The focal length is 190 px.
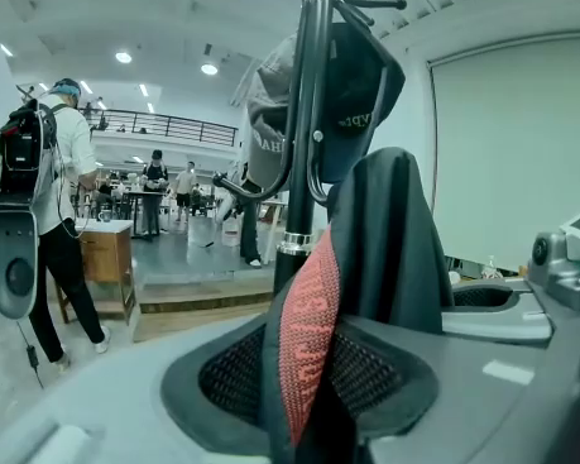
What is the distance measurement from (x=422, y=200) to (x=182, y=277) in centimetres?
209.3

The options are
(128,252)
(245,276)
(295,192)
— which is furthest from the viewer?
(245,276)

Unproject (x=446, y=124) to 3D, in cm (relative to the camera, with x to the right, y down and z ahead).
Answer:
(135.8, -92.4, 121.0)

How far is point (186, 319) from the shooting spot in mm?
1360

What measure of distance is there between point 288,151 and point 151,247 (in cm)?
297.1

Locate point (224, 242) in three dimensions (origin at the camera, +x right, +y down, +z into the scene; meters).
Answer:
(-1.033, 0.164, 2.928)

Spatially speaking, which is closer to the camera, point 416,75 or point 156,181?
point 416,75

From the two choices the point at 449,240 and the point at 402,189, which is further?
the point at 449,240

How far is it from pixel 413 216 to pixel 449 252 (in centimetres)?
173.6

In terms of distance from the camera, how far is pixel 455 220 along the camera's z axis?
1239 mm

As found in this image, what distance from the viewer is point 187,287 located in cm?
166.1

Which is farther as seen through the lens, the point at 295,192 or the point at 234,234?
the point at 234,234

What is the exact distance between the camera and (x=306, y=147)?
19.9 centimetres

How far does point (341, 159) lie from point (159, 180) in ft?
10.62

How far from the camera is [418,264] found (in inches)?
3.63

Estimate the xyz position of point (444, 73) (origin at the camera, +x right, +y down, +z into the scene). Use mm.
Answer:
(1417, -1452, 1112)

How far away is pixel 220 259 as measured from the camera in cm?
235.1

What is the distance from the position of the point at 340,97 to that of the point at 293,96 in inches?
2.30

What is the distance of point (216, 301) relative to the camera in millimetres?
1572

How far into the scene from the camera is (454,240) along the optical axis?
125.2cm

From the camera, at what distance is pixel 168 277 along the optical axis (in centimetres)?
172.2

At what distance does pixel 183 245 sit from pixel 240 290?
4.904ft

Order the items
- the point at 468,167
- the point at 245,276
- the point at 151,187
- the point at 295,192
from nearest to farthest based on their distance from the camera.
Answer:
the point at 295,192, the point at 468,167, the point at 245,276, the point at 151,187
